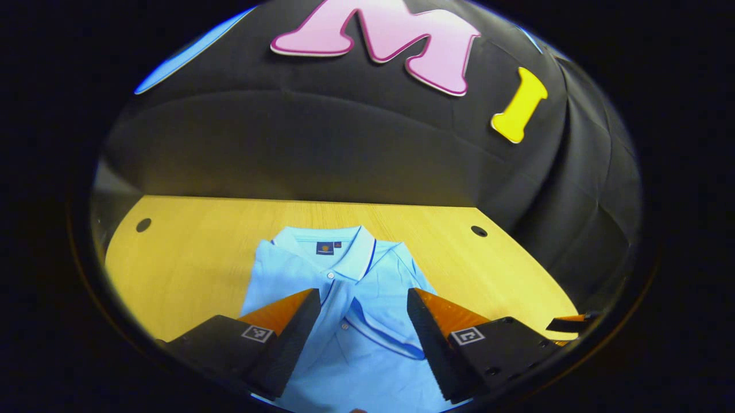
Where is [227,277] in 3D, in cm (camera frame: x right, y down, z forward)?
(-18.9, 10.3, 18.1)

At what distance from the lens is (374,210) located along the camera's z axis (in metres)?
0.410

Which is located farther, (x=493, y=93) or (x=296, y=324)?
(x=493, y=93)

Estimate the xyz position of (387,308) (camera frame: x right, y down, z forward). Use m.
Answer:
(0.026, 0.139, 0.200)

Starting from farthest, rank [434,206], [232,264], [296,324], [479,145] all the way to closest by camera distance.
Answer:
[434,206] > [479,145] > [232,264] > [296,324]

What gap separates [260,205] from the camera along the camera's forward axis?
34.2cm

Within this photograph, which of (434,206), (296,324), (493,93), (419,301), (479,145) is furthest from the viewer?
(434,206)

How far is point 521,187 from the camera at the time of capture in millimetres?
476

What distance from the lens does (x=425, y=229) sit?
38.1 centimetres

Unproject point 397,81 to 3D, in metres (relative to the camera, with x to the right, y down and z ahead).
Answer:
(0.049, -0.230, 0.218)

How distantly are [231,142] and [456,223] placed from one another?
1.736 ft

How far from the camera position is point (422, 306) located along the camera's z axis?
109 mm

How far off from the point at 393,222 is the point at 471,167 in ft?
0.851

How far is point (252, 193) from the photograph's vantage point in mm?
330

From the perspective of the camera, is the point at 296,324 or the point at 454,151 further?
the point at 454,151

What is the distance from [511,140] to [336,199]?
0.508 m

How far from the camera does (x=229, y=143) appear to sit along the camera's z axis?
226 millimetres

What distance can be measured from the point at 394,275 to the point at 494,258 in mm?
256

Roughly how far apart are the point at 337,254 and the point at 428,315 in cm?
19.7

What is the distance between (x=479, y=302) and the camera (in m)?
0.217

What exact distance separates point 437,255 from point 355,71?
0.374m

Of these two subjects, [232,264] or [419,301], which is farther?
[232,264]

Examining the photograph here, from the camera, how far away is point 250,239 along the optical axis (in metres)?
0.256
